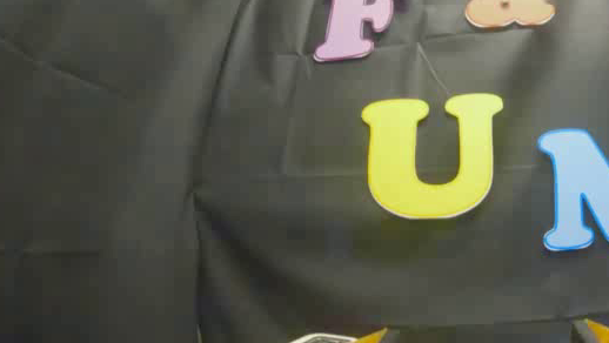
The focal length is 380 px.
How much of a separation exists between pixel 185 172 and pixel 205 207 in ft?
0.400

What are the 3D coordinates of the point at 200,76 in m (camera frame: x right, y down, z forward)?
(-0.354, -0.318, 1.142)

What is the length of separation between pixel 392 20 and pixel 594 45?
0.623 metres

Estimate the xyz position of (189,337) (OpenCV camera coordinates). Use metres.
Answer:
(-0.366, 0.487, 0.917)

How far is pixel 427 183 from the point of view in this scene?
849mm

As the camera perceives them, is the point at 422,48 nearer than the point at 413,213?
No

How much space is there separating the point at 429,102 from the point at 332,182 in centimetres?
34.1

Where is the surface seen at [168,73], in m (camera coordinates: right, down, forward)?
(-0.423, -0.299, 1.025)

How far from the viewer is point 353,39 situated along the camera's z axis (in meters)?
1.102

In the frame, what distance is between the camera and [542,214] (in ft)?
2.298

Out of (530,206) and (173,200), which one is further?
(173,200)

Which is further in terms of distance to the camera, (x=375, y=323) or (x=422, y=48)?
(x=422, y=48)

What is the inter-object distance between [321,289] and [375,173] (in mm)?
357

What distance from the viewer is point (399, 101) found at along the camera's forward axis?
94.8 cm

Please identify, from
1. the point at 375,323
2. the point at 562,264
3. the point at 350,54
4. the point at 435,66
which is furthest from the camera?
the point at 350,54

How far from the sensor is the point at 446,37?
966 millimetres

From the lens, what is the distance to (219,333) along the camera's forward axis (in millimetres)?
1015

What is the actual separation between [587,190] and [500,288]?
32.8 centimetres

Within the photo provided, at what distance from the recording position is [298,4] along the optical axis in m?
1.257

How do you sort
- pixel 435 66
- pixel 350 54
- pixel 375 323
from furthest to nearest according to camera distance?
pixel 350 54
pixel 435 66
pixel 375 323

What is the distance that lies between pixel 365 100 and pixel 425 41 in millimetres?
268

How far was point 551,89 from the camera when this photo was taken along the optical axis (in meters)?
0.764

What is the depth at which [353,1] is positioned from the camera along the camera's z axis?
1.164 meters
